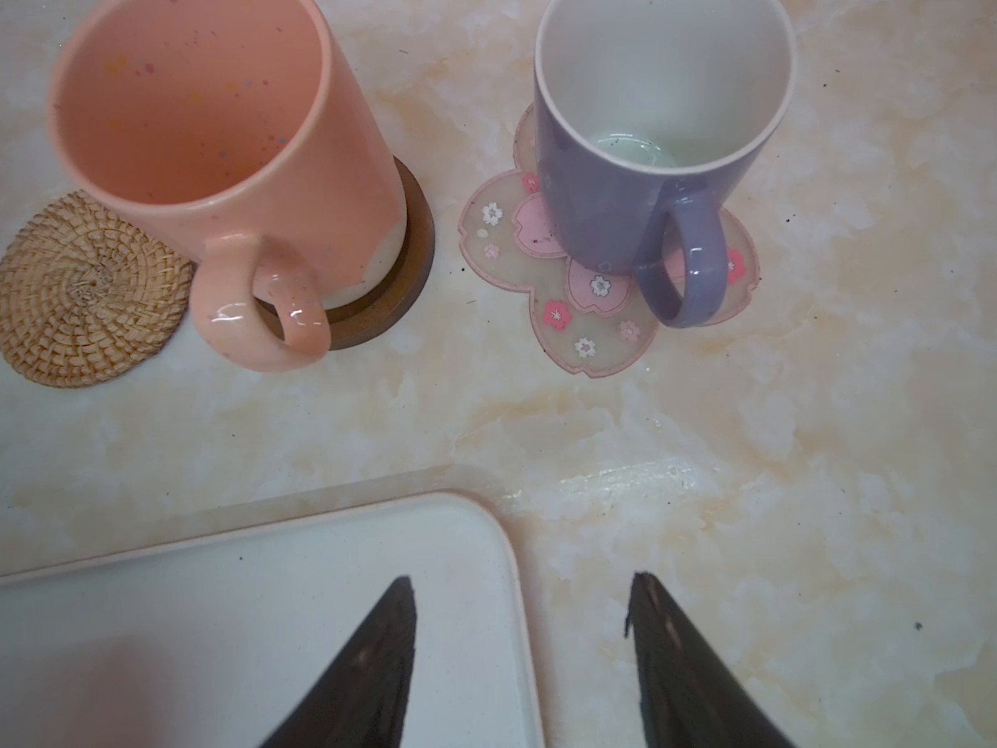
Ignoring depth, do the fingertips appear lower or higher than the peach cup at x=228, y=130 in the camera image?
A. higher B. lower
B
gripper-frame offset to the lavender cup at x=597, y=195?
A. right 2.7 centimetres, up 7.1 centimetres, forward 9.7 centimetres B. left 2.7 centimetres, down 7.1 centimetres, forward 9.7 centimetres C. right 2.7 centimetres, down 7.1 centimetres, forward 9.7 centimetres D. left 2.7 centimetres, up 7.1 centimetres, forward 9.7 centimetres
A
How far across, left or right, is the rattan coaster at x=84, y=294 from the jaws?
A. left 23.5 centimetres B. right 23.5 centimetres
A
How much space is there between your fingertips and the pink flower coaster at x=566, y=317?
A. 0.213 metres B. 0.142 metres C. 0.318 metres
B
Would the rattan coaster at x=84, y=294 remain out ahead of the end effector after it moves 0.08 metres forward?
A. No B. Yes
B
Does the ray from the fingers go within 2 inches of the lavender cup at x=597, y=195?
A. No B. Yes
A
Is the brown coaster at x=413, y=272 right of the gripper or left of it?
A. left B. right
A
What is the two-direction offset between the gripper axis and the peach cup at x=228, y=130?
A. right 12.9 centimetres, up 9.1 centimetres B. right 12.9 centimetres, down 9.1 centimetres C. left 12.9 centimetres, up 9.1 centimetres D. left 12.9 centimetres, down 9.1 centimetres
C
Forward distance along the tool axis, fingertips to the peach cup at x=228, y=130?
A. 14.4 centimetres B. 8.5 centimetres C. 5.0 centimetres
A
